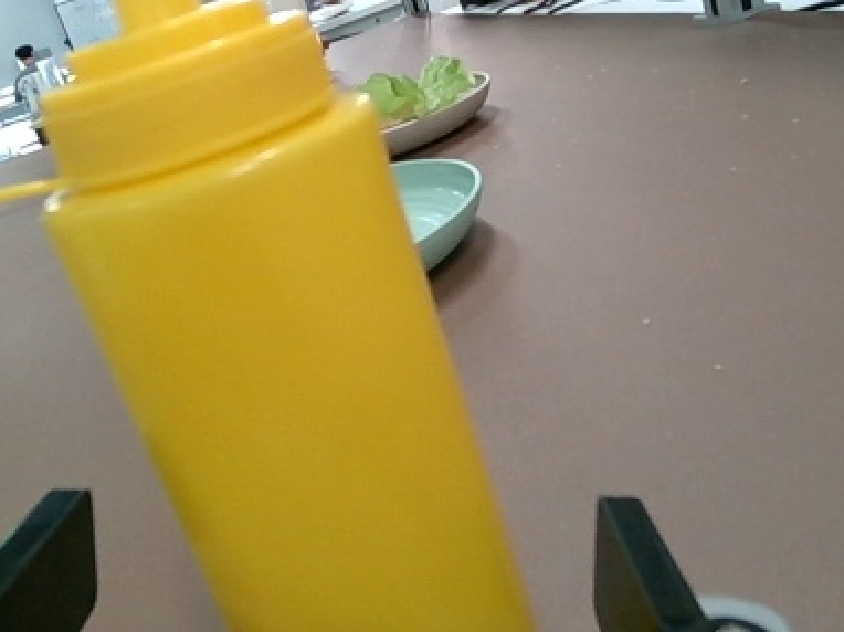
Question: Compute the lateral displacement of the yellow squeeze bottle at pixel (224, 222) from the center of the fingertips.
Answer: It's 1.1 cm to the left.

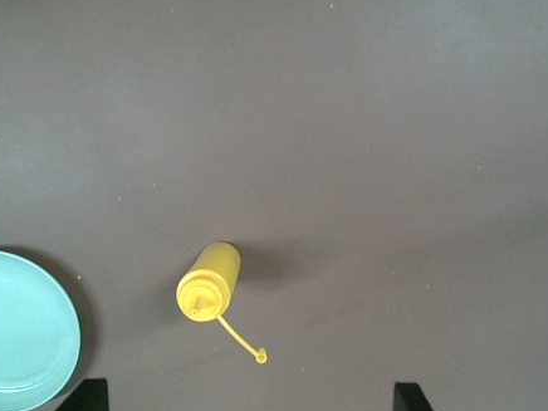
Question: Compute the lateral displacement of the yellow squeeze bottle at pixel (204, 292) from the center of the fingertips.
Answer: It's 5.8 cm to the left.

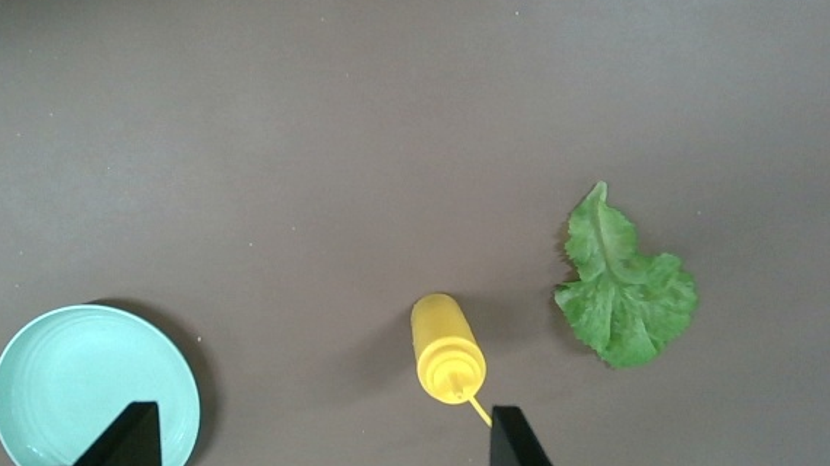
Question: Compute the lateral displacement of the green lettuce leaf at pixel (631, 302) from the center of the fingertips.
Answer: It's 25.4 cm to the right.

